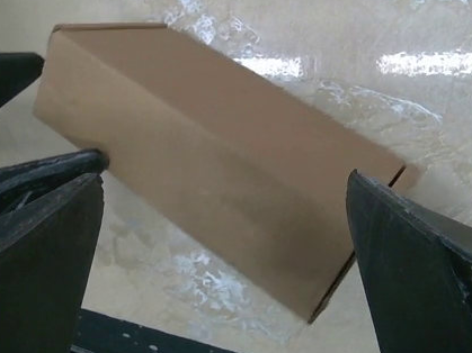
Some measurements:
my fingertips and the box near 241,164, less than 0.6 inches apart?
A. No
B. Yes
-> A.
